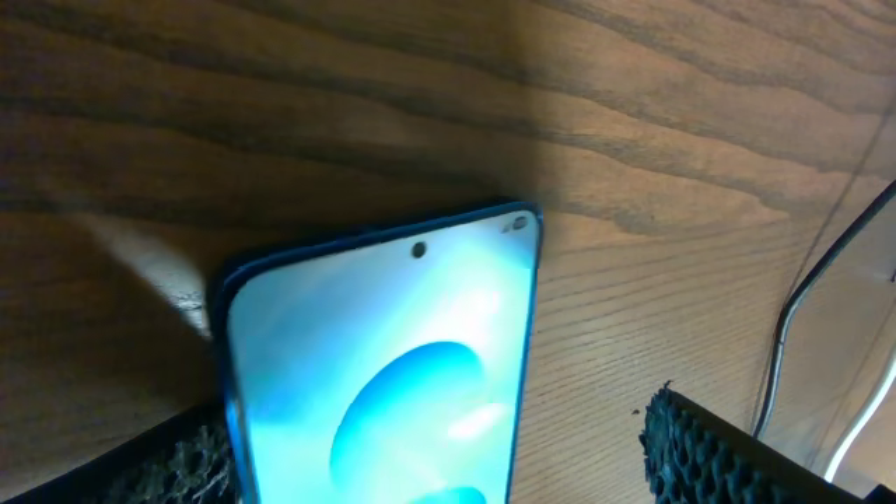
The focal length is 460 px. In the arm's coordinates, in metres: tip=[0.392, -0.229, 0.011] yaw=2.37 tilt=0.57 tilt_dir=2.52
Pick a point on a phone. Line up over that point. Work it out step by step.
Phone: at (371, 324)
Where the gripper would land: (420, 383)
Offset right in the picture ≈ -0.012 m
Offset up in the picture ≈ 0.019 m
Picture right, in the arm's axes = (cos(yaw), sin(yaw)) = (cos(2.37), sin(2.37)) = (-0.717, 0.697)
Picture up, in the arm's axes = (-sin(yaw), cos(yaw)) = (-0.697, -0.717)
Move = offset right × picture right + offset up × picture up = -0.012 × (-0.717, 0.697) + 0.019 × (-0.697, -0.717) = (-0.005, -0.022) m
Goal = tip + move = (0.392, -0.229) + (-0.005, -0.022) = (0.387, -0.251) m
Length of the move = √((-0.005)² + (-0.022)²) = 0.023 m
Lined up before the move (within 0.02 m)? 0.023 ≥ 0.02, so no
